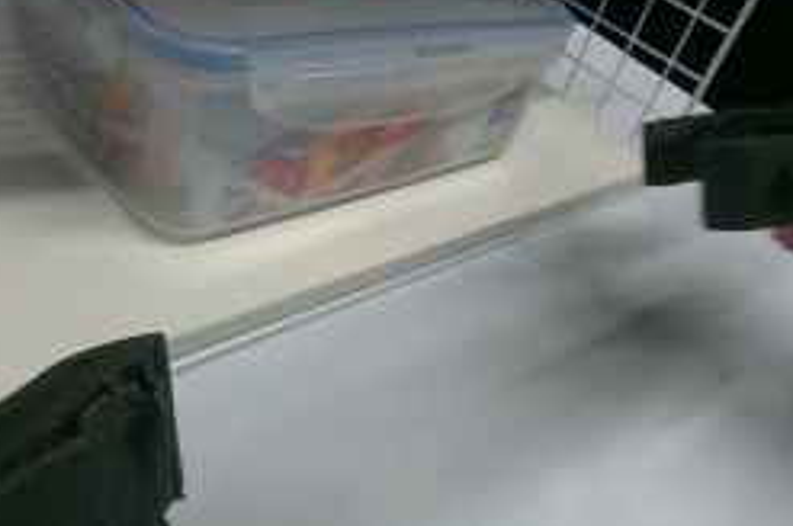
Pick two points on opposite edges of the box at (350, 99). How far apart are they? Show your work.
Real size ≈ 18.5 cm
Edges: (36, 99), (528, 99)
Apparent size = 528 − 36 = 492 px
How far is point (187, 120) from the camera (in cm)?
18.5
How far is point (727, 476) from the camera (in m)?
0.25
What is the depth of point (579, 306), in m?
0.29
